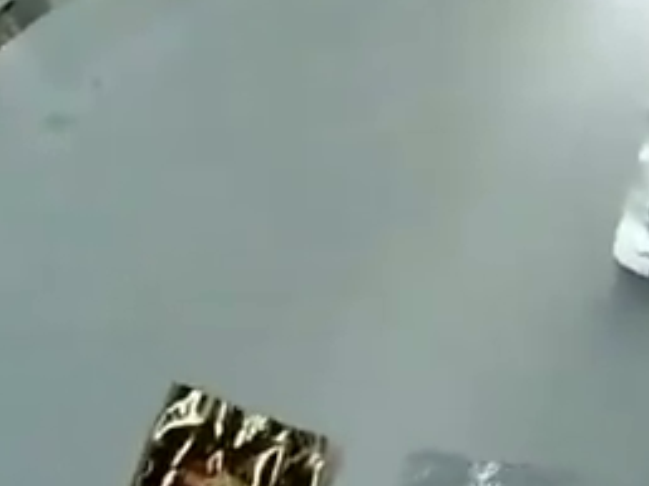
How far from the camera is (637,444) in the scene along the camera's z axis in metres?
0.115

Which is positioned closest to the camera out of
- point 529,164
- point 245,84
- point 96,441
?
point 96,441

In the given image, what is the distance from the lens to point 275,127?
260 mm

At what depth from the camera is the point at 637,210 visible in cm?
16.7

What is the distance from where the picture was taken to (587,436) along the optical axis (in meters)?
0.121

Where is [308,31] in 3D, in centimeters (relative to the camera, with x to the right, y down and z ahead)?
(-1.9, -14.0, 33.8)

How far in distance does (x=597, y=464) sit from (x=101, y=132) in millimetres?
330

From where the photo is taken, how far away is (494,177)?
0.196m

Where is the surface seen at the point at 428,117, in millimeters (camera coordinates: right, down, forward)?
(44, -57, 234)

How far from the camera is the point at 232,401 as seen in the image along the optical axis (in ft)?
0.527

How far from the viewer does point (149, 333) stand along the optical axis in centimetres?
19.1

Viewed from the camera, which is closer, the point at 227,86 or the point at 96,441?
the point at 96,441

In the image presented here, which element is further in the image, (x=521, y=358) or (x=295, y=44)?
(x=295, y=44)

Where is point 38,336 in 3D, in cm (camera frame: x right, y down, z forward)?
(-13.1, 3.3, 21.3)

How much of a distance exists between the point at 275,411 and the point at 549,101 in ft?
0.584

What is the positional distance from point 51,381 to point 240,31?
0.902ft

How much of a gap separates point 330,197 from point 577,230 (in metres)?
0.095

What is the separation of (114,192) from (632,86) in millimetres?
264

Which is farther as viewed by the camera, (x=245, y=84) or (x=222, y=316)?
(x=245, y=84)

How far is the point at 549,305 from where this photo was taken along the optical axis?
151 mm

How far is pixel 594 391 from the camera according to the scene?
0.422ft

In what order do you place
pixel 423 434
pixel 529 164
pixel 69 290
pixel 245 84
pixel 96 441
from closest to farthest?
pixel 423 434 → pixel 96 441 → pixel 529 164 → pixel 69 290 → pixel 245 84

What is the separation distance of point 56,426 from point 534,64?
0.271 meters
